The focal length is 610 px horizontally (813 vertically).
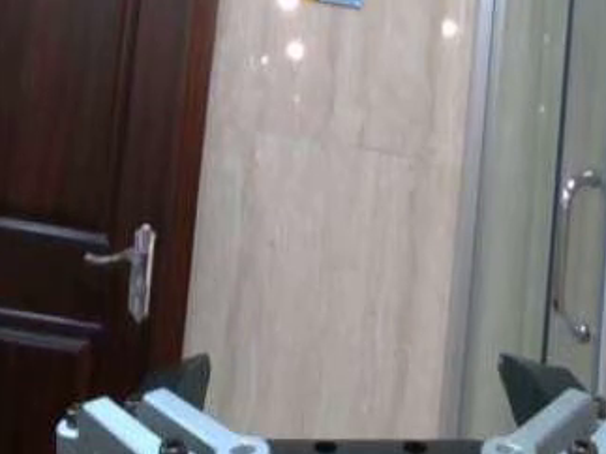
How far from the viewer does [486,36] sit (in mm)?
1154

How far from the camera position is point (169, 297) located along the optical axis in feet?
3.769

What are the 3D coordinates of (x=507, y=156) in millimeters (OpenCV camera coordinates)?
(397, -103, 1156)

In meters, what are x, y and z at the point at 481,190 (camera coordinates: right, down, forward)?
(0.342, -0.053, 1.147)

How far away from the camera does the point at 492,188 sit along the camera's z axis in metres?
1.151

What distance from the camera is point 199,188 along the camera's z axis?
1.176m

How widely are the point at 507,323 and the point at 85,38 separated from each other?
0.961 meters

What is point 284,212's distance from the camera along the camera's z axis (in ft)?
3.859

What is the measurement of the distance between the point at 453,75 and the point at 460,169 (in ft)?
0.463

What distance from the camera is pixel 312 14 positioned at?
3.882 feet

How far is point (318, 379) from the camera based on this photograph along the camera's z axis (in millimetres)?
1172

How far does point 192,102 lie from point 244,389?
0.421 metres

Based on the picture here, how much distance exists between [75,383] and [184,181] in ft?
1.313

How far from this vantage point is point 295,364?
1172 mm

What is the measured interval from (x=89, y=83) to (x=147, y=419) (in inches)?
47.54

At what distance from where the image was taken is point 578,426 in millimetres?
164

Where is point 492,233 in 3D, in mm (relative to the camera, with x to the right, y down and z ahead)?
(364, 9, 1152)

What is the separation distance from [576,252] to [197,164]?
67.9cm
